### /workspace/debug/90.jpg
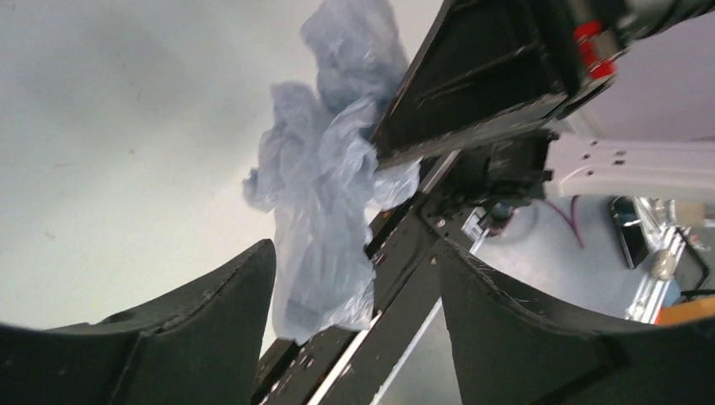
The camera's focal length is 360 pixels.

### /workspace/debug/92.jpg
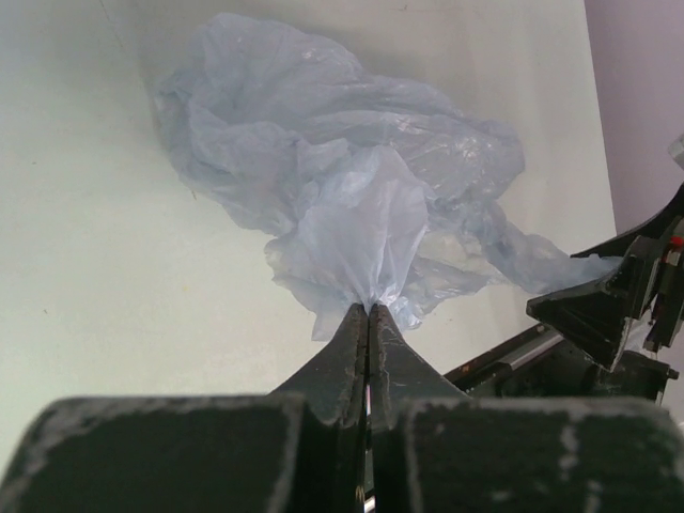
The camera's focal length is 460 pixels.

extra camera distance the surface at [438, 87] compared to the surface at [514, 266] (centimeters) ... 15.6
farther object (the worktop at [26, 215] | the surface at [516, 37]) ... surface at [516, 37]
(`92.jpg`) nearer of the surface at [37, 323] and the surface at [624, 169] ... surface at [37, 323]
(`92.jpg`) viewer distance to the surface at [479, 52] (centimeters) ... 53.9
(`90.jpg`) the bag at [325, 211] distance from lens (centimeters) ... 14.9
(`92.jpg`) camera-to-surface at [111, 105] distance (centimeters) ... 33.7
